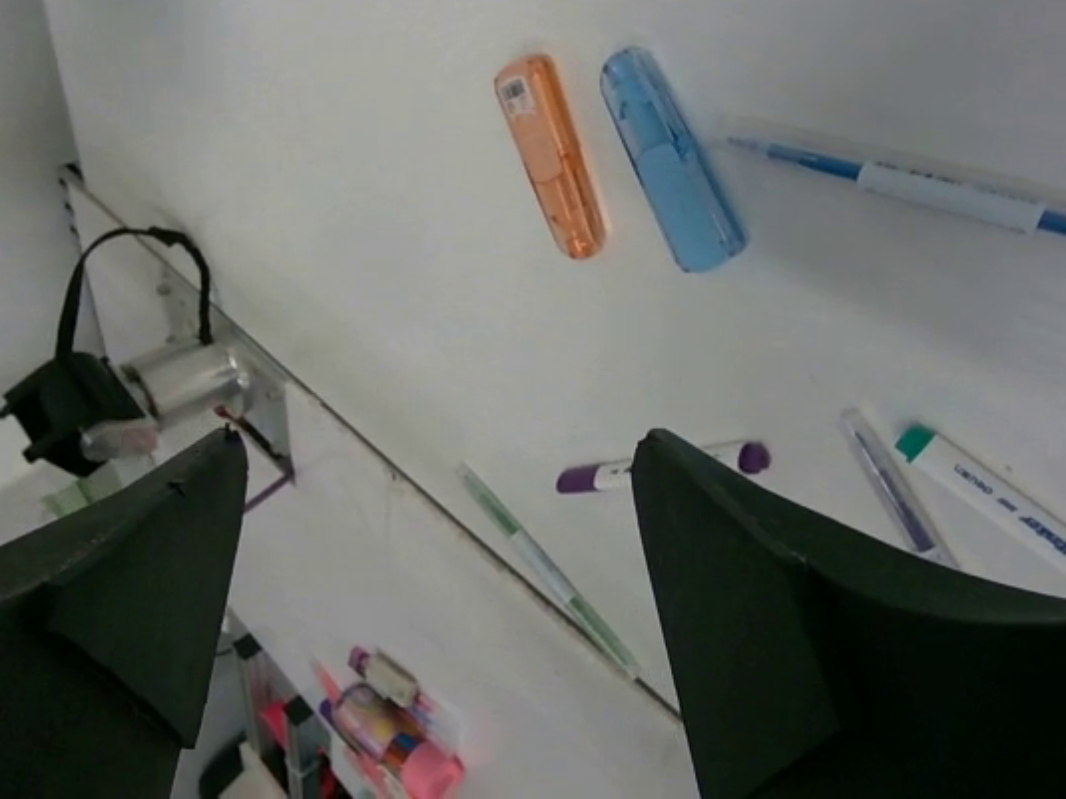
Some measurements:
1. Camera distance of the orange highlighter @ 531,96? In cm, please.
Approx. 31.2 cm
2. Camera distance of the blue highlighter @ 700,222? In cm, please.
Approx. 27.8 cm
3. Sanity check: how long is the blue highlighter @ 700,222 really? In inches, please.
Approx. 3.3 in
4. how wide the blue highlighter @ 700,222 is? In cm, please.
Approx. 2.3 cm
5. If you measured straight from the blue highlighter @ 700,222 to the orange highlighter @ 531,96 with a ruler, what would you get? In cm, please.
Approx. 8.6 cm
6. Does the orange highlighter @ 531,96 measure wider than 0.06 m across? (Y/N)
N
